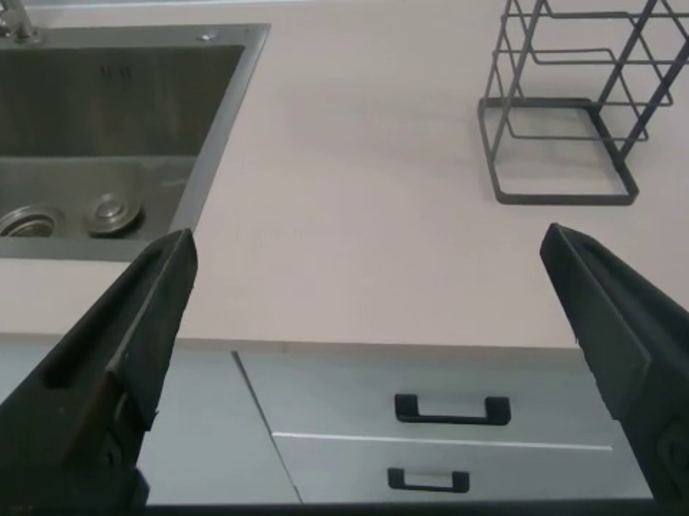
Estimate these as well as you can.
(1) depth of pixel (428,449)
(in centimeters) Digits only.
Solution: 54.7
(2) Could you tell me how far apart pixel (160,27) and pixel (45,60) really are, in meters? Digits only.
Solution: 0.165
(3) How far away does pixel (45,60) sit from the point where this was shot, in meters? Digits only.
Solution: 0.646
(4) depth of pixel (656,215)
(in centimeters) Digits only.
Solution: 40.4
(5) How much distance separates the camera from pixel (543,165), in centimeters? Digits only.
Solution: 44.6
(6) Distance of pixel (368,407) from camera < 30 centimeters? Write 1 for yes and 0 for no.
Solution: 0
